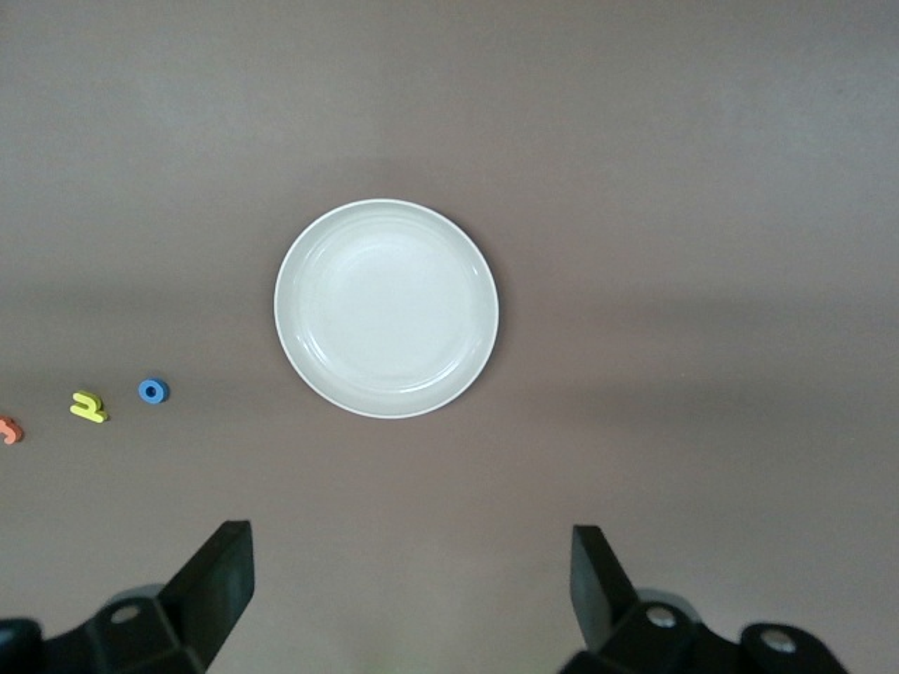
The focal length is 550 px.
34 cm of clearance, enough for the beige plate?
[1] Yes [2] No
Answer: 1
